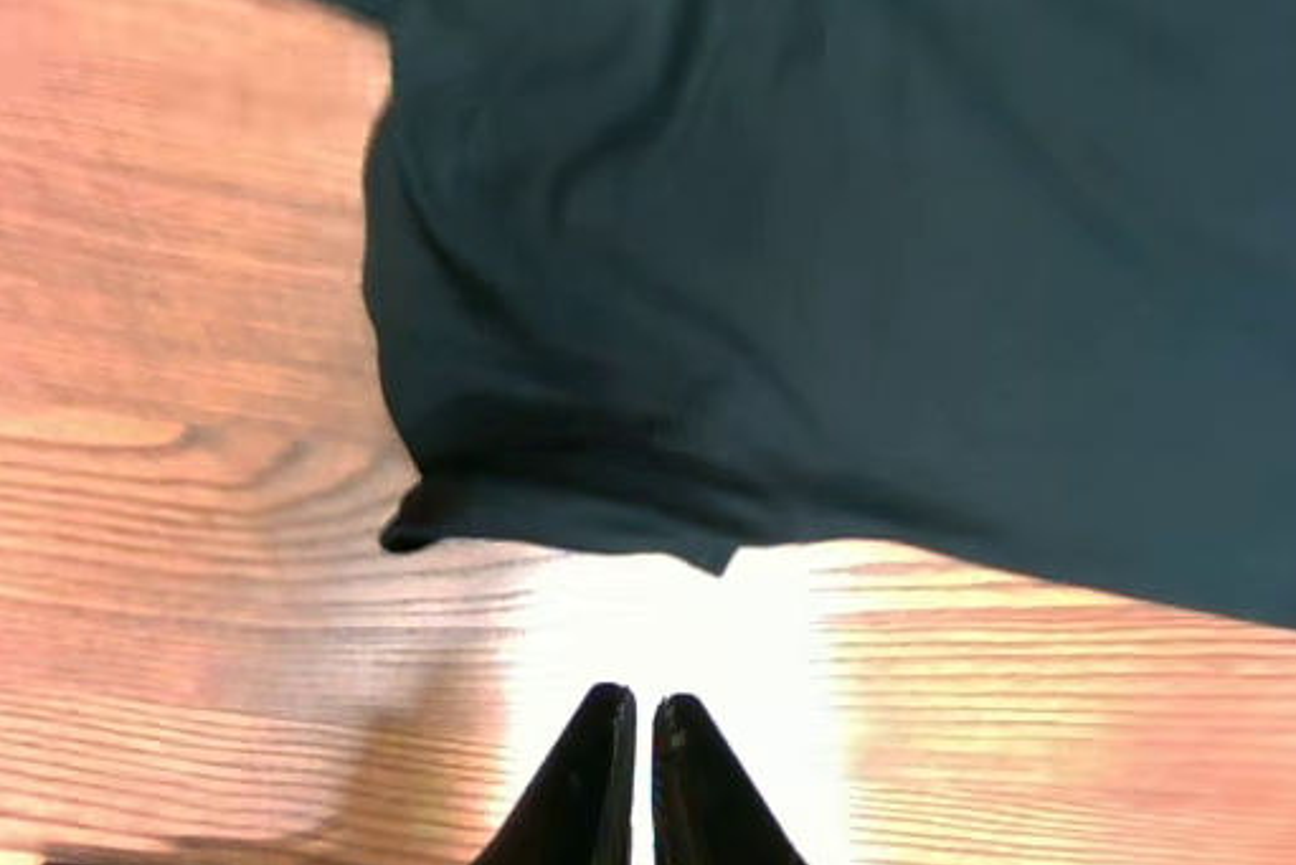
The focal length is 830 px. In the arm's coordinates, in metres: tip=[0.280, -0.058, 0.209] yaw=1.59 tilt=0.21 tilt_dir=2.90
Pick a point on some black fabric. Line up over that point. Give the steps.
Black fabric: pixel (947, 262)
Spot straight below the gripper: (615, 379)
Gap right in the picture ≈ 0.120 m
Gap up in the picture ≈ 0.044 m
Picture right, in the arm's axes = (cos(yaw), sin(yaw)) = (cos(1.59), sin(1.59)) = (-0.019, 1.000)
Picture up, in the arm's axes = (-sin(yaw), cos(yaw)) = (-1.000, -0.019)
Move = gap right · picture right + gap up · picture up = 0.120 · (-0.019, 1.000) + 0.044 · (-1.000, -0.019) = (-0.046, 0.119) m
Goal = tip + move = (0.280, -0.058) + (-0.046, 0.119) = (0.234, 0.061) m
Distance to move = √((-0.046)² + 0.119²) = 0.128 m
Lined up to begin with (within 0.02 m)? 0.128 ≥ 0.02, so no
